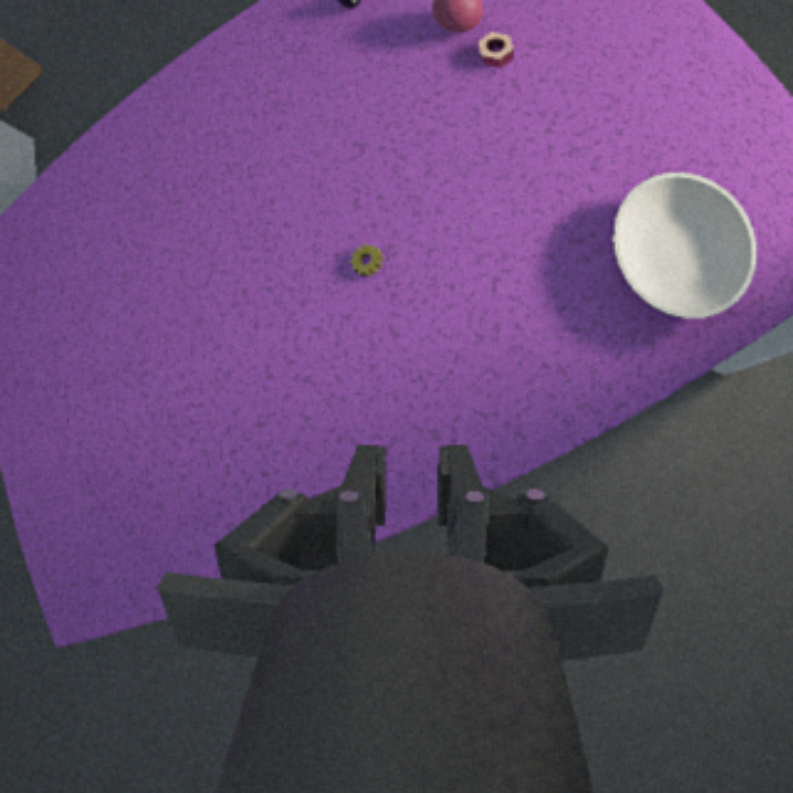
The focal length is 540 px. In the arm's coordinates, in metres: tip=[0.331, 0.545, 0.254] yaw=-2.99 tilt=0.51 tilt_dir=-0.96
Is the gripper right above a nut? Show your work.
Nut: pixel (495, 43)
Going straight down, the gripper lands at: (484, 450)
Gap right in the picture ~ 0.026 m
Gap up in the picture ~ 0.315 m
Picture right, in the arm's axes = (cos(yaw), sin(yaw)) = (cos(-2.99), sin(-2.99)) = (-0.989, -0.151)
Picture up, in the arm's axes = (-sin(yaw), cos(yaw)) = (0.151, -0.989)
Move = gap right * picture right + gap up * picture up = 0.026 * (-0.989, -0.151) + 0.315 * (0.151, -0.989) = (0.022, -0.315) m
Target = tip + move = (0.331, 0.545) + (0.022, -0.315) = (0.353, 0.230) m
Length of the move = sqrt(0.022**2 + (-0.315)**2) = 0.316 m
Lined up (within 0.02 m)? 0.316 >= 0.02, so no
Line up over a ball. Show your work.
Ball: pixel (458, 8)
Going straight down, the gripper lands at: (484, 450)
Gap right in the picture ~ 0.001 m
Gap up in the picture ~ 0.333 m
Picture right, in the arm's axes = (cos(yaw), sin(yaw)) = (cos(-2.99), sin(-2.99)) = (-0.989, -0.151)
Picture up, in the arm's axes = (-sin(yaw), cos(yaw)) = (0.151, -0.989)
Move = gap right * picture right + gap up * picture up = 0.001 * (-0.989, -0.151) + 0.333 * (0.151, -0.989) = (0.049, -0.329) m
Target = tip + move = (0.331, 0.545) + (0.049, -0.329) = (0.380, 0.216) m
Length of the move = sqrt(0.049**2 + (-0.329)**2) = 0.333 m
Lined up to begin with (within 0.02 m)? 0.333 >= 0.02, so no
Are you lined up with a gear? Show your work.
Gear: pixel (361, 255)
Going straight down, the gripper lands at: (484, 450)
Gap right in the picture ~ -0.085 m
Gap up in the picture ~ 0.138 m
Picture right, in the arm's axes = (cos(yaw), sin(yaw)) = (cos(-2.99), sin(-2.99)) = (-0.989, -0.151)
Picture up, in the arm's axes = (-sin(yaw), cos(yaw)) = (0.151, -0.989)
Move = gap right * picture right + gap up * picture up = -0.085 * (-0.989, -0.151) + 0.138 * (0.151, -0.989) = (0.105, -0.124) m
Target = tip + move = (0.331, 0.545) + (0.105, -0.124) = (0.436, 0.421) m
Length of the move = sqrt(0.105**2 + (-0.124)**2) = 0.162 m
Lined up (within 0.02 m)? 0.162 >= 0.02, so no
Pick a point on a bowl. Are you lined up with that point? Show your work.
Bowl: pixel (685, 245)
Going straight down, the gripper lands at: (484, 450)
Gap right in the picture ~ 0.144 m
Gap up in the picture ~ 0.131 m
Picture right, in the arm's axes = (cos(yaw), sin(yaw)) = (cos(-2.99), sin(-2.99)) = (-0.989, -0.151)
Picture up, in the arm's axes = (-sin(yaw), cos(yaw)) = (0.151, -0.989)
Move = gap right * picture right + gap up * picture up = 0.144 * (-0.989, -0.151) + 0.131 * (0.151, -0.989) = (-0.123, -0.151) m
Target = tip + move = (0.331, 0.545) + (-0.123, -0.151) = (0.208, 0.394) m
Length of the move = sqrt((-0.123)**2 + (-0.151)**2) = 0.195 m
Lined up (within 0.02 m)? 0.195 >= 0.02, so no
